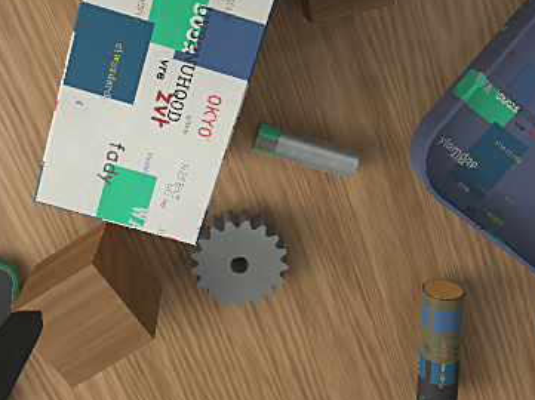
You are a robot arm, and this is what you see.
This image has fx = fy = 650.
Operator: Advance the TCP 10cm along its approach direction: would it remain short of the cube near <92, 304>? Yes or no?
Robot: yes
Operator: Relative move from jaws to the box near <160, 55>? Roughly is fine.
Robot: left by 3cm, up by 3cm and forward by 11cm
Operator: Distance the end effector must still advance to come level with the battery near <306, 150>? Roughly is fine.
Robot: 19cm
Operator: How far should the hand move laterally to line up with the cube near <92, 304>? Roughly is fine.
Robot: left by 7cm
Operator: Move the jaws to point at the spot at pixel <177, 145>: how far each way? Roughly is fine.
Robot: left by 3cm and up by 0cm
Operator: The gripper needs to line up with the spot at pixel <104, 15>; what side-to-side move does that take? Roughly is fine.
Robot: left by 5cm
